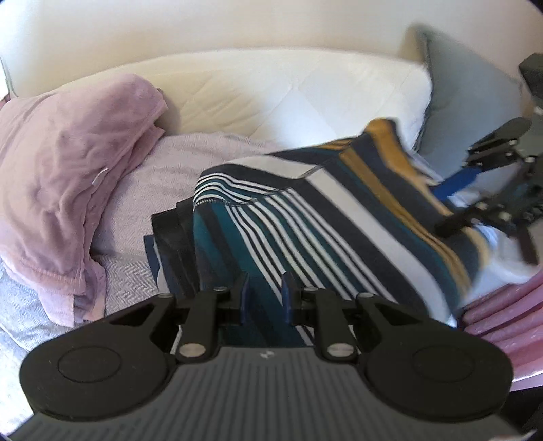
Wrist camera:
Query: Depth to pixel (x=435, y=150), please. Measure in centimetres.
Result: 52.1
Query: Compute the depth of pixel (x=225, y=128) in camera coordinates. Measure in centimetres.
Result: 52.2
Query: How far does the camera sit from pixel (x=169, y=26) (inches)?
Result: 19.7
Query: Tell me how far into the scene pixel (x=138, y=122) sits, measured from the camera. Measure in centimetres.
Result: 42.3
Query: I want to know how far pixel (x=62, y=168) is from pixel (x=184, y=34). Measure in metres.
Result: 0.508
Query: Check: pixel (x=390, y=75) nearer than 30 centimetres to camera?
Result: no
